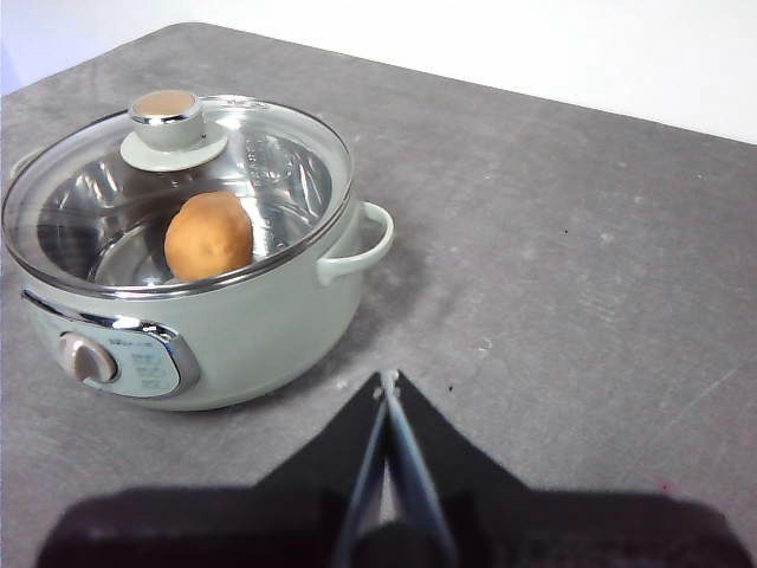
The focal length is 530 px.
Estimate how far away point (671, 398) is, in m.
0.41
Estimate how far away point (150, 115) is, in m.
0.33
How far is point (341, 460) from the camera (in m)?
0.09
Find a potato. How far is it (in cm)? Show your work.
Position in the image: (209, 234)
Edge pixels: (163, 246), (250, 224)
Size in pixels = sqrt((250 - 163)^2 + (246 - 224)^2) = 90 px
Real size: about 6.6 cm
Distance = focal length * real size / size in pixels = 530 * 6.6 / 90 = 38.9 cm
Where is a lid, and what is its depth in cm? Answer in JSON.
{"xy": [179, 191], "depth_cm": 43.6}
